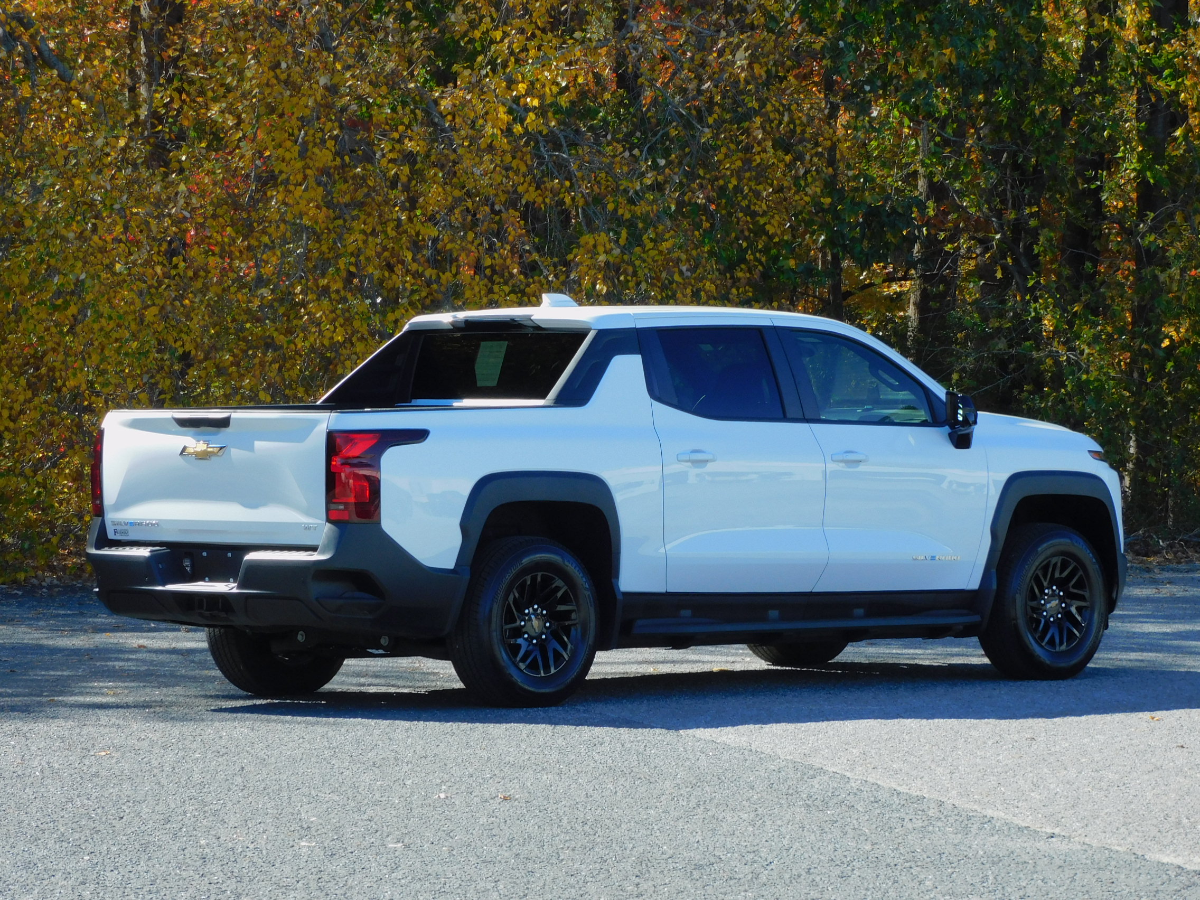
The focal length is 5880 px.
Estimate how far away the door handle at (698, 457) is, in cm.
2865.2
